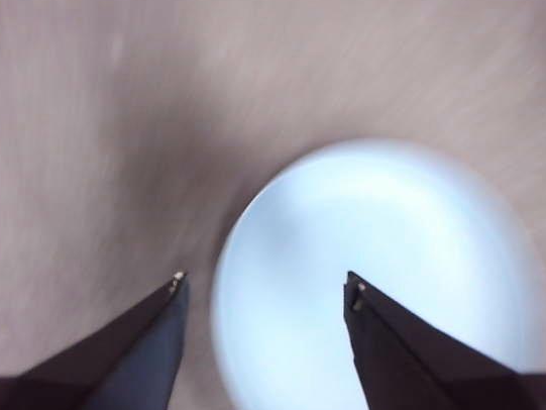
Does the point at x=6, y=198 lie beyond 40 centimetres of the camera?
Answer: No
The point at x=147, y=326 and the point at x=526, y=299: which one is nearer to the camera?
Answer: point at x=147, y=326
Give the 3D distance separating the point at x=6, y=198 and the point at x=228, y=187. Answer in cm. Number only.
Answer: 14.7
